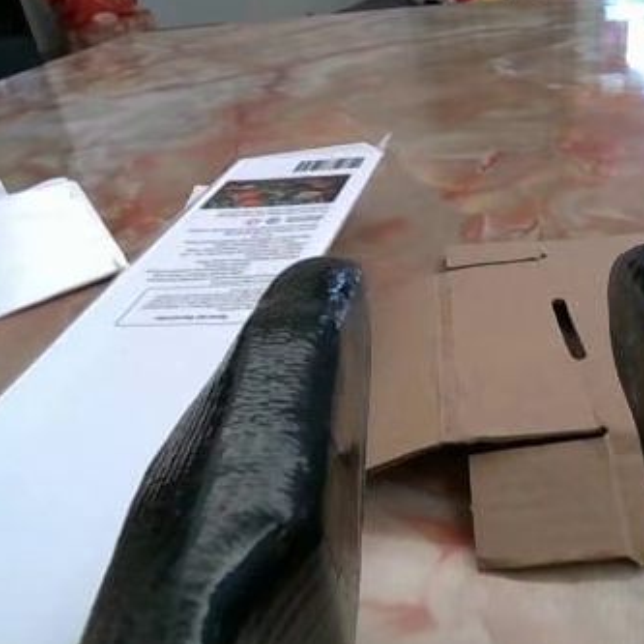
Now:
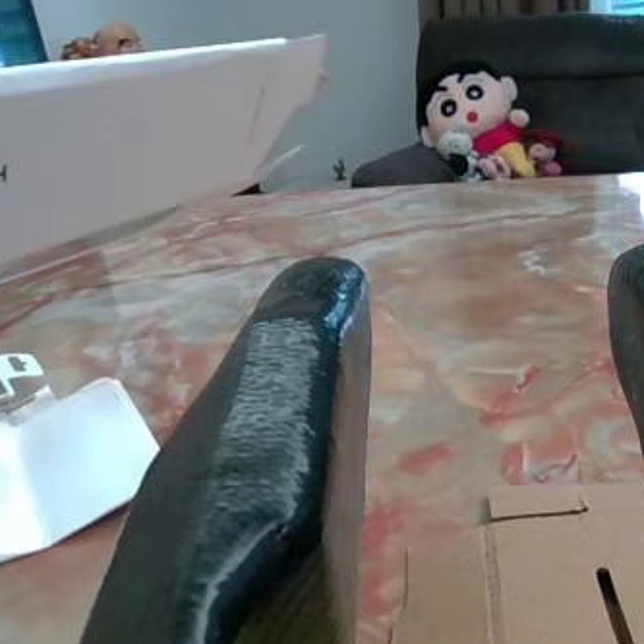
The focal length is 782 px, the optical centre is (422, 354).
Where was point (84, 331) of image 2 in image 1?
[30, 145]
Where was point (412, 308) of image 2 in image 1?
[375, 110]
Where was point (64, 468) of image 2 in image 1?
[5, 249]
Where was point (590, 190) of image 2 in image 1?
[568, 5]
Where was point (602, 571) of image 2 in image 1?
[557, 301]
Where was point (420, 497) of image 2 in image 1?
[376, 262]
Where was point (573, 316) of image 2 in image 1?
[543, 108]
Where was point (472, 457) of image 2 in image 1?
[432, 228]
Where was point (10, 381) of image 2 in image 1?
out of view
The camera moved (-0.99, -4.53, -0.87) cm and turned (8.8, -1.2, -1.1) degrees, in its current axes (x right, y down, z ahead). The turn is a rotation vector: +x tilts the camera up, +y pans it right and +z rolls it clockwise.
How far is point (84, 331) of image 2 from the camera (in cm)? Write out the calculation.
In image 1: (30, 145)
Lens distortion: small
Corrected for the turn = (30, 145) rotated by (-8.8, 1.2, 1.1) degrees = (64, 264)
Disparity in y = 264 - 331 = -67 px
Pixels from centre = 264 - 354 = -90 px
Depth = (focal length · move down - pixels from centre · move ahead) / disparity = (782 · (-4.53) - (-90) · (-0.87)) / (-67) = (-3542.46 - 78.3) / (-67) = -3620.76 / (-67) = 54.0 cm
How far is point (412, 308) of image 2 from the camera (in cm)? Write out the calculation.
In image 1: (375, 110)
Lens distortion: small
Corrected for the turn = (375, 110) rotated by (-8.8, 1.2, 1.1) degrees = (396, 236)
Disparity in y = 236 - 308 = -72 px
Pixels from centre = 236 - 354 = -118 px
Depth = (focal length · move down - pixels from centre · move ahead) / disparity = (782 · (-4.53) - (-118) · (-0.87)) / (-72) = (-3542.46 - 102.66) / (-72) = -3645.12 / (-72) = 50.6 cm
